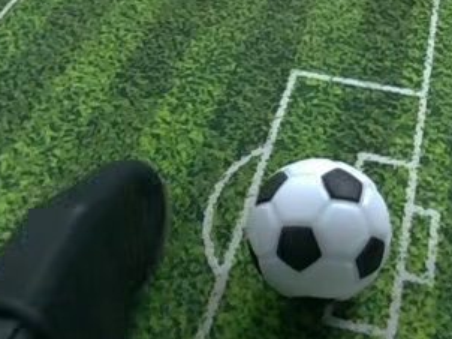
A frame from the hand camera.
How wide is the ball at pixel (319,227), for grasping purposes? No need to be exact. 2 centimetres
Work out how far the ball at pixel (319,227) is from the camera's viewpoint. No need to be exact. 8 centimetres
